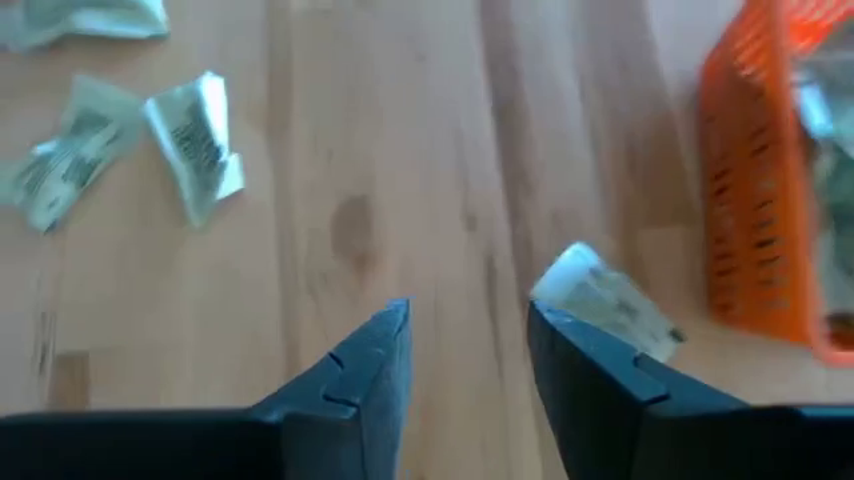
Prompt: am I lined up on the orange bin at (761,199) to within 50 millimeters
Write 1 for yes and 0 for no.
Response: 0

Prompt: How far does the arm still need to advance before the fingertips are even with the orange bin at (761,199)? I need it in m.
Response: roughly 0.05 meters

